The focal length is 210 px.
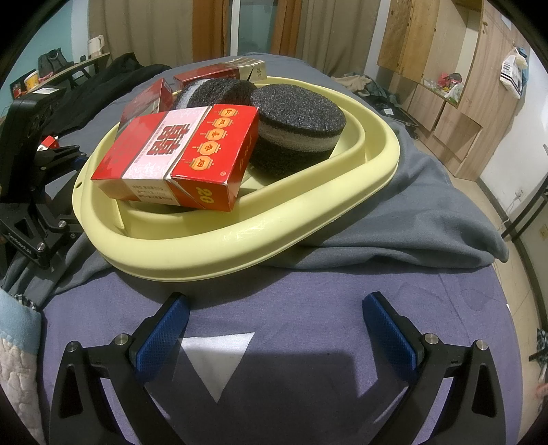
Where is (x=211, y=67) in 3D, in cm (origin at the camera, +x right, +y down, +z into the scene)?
(-7.7, -19.3, 19.4)

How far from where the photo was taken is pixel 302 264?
0.117 meters

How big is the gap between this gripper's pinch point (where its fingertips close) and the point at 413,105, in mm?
2121

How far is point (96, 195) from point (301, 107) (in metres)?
0.140

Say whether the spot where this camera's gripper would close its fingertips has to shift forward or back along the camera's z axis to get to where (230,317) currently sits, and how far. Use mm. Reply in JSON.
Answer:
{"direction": "back", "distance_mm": 23}

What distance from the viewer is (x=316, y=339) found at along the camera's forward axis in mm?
102

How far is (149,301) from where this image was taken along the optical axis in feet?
0.341

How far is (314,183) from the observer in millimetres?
111

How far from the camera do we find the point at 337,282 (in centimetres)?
11.8

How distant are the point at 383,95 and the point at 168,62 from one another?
6.065ft

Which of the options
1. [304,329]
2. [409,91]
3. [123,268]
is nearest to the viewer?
[123,268]

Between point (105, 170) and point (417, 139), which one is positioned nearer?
point (105, 170)

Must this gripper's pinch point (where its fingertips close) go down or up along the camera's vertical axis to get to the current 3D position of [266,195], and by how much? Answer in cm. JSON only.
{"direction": "up", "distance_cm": 5.3}

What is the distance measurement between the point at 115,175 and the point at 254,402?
129mm

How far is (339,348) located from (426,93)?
2.051 meters

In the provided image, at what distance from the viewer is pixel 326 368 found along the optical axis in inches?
3.61

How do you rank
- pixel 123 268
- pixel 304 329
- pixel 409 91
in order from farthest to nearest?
1. pixel 409 91
2. pixel 304 329
3. pixel 123 268

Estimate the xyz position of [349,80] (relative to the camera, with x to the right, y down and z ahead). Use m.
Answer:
(0.696, -1.436, 1.621)

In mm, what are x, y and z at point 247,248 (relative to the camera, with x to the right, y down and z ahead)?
(-11, 7, 81)

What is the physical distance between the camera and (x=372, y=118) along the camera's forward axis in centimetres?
14.9

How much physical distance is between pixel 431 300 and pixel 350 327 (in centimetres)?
5.9

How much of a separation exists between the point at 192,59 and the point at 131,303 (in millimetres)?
1943

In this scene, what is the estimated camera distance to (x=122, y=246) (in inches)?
3.05

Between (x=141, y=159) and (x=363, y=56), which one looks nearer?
(x=141, y=159)

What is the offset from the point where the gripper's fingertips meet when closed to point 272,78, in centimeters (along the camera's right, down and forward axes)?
(-0.6, -20.9, 7.3)

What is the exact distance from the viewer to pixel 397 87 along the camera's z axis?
143.5cm
